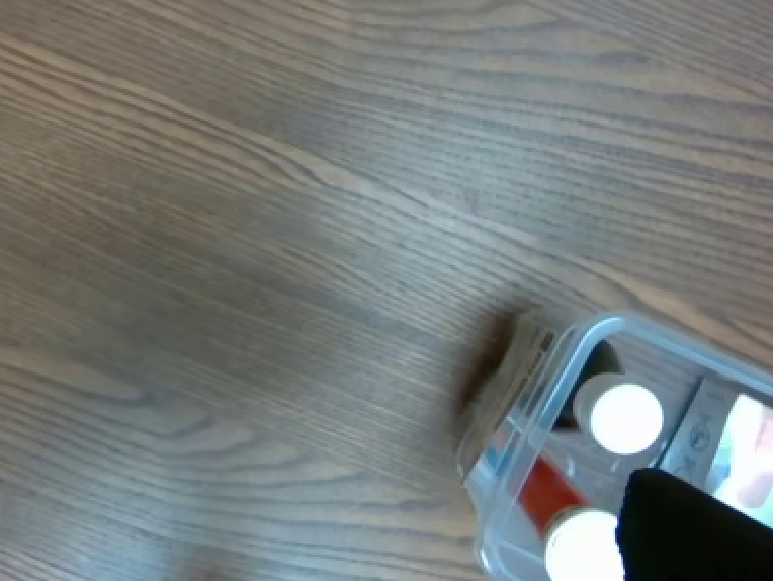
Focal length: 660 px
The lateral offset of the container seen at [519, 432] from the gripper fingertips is 9.5 centimeters right.
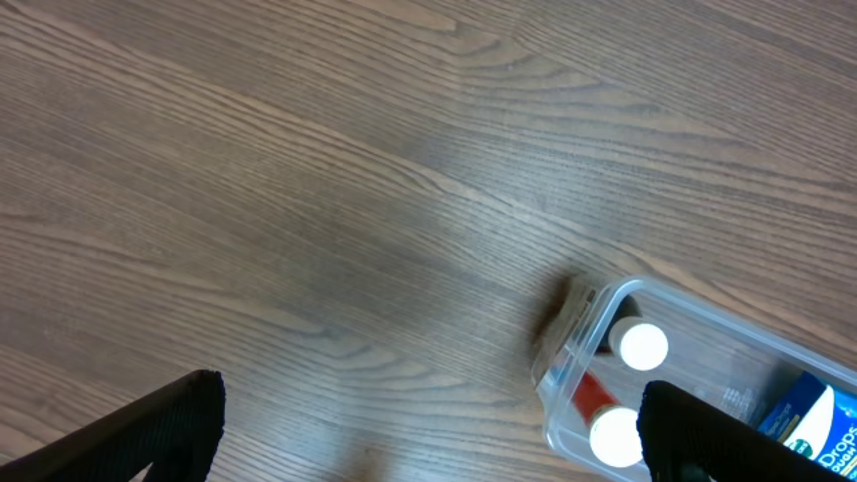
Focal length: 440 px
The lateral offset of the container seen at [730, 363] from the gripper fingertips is 26.8 centimeters right.
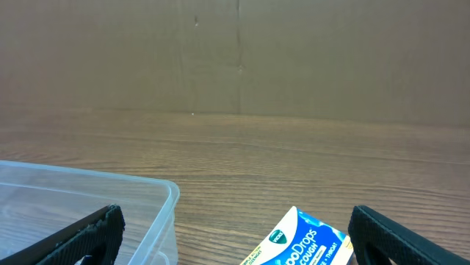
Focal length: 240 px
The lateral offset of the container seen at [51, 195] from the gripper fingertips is 22.3 centimeters left.
